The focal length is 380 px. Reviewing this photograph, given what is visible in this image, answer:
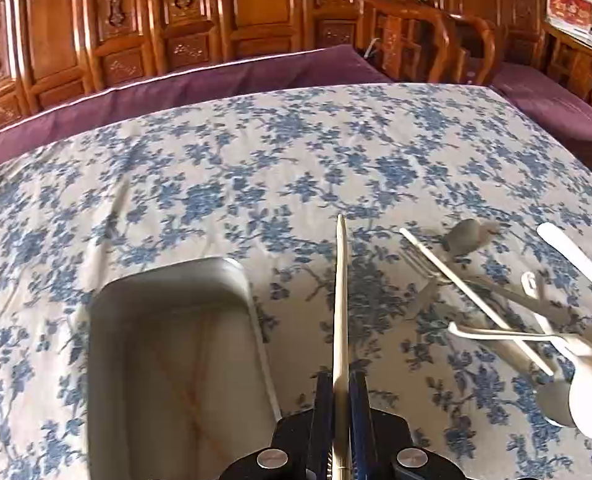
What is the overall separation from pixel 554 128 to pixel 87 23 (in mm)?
1440

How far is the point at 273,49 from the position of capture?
1.15 meters

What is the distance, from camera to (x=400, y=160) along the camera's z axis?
46.8 cm

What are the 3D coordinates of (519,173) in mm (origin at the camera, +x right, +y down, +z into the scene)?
(303, -101, 456)

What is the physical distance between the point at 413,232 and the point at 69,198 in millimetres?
433

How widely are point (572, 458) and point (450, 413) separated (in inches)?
4.38

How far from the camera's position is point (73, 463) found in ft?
0.70

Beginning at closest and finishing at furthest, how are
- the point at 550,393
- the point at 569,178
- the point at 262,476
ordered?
the point at 262,476, the point at 550,393, the point at 569,178

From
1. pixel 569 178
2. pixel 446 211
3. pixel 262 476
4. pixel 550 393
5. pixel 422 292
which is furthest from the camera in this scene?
pixel 569 178

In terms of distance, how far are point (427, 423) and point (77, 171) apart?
0.55m

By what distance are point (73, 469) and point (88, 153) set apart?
467 mm

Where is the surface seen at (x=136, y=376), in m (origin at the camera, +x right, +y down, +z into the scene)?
(-0.127, 0.102, 0.266)

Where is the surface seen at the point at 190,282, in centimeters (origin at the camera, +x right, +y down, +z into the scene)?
(-8.2, 3.1, 28.6)

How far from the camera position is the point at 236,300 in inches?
12.02

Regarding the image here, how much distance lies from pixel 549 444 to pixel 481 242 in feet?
0.70

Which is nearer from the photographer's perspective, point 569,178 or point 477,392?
point 477,392

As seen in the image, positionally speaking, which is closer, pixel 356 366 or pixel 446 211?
pixel 356 366

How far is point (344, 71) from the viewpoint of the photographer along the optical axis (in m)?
0.99

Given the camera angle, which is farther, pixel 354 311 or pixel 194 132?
pixel 194 132

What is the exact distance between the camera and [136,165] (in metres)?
0.48

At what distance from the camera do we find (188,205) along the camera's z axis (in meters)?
0.41

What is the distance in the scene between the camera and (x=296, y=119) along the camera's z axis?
553 millimetres

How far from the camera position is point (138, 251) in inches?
14.31
